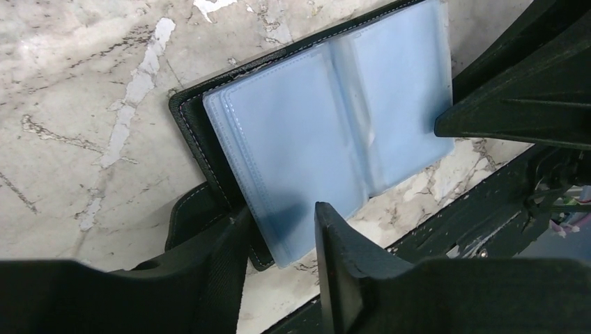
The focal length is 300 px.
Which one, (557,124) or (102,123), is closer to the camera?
(102,123)

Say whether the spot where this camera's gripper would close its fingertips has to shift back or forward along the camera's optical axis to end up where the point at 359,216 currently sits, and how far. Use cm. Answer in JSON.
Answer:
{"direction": "forward", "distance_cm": 5.1}

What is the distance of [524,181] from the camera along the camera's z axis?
306 millimetres

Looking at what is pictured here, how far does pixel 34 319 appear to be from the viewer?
1.18 inches

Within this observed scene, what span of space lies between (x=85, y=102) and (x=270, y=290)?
13.3cm

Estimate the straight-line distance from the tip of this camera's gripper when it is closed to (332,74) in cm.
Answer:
7.1

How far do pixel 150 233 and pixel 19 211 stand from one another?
46 millimetres

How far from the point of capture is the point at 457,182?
247mm

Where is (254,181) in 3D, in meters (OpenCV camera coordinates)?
(-0.020, 0.005, 0.135)

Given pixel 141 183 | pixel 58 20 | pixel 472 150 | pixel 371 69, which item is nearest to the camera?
pixel 58 20

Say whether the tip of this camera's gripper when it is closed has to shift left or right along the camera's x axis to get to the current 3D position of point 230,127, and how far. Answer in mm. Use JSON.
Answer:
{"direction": "left", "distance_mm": 21}

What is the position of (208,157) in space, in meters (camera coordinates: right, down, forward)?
(-0.040, -0.006, 0.134)

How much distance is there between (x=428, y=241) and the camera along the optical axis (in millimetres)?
250

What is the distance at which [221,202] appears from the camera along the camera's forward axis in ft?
0.474

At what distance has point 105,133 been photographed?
117 mm

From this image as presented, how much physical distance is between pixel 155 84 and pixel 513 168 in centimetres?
31.7

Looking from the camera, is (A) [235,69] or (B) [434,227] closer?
(A) [235,69]

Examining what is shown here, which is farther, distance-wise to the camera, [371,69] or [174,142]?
[371,69]

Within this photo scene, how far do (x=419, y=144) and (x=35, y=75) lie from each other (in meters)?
0.185

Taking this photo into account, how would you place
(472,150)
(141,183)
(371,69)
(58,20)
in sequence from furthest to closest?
(472,150) → (371,69) → (141,183) → (58,20)

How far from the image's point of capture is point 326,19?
0.493 feet

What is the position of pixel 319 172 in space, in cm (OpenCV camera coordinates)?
(1.1, 0.1, 15.7)

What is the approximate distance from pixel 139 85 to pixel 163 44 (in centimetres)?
1.9

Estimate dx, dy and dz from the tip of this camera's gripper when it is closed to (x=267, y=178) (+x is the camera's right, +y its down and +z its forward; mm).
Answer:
(-7, -15, -10)

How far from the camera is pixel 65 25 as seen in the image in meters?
0.102

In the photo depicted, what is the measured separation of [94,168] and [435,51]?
179 mm

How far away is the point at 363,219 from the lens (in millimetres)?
203
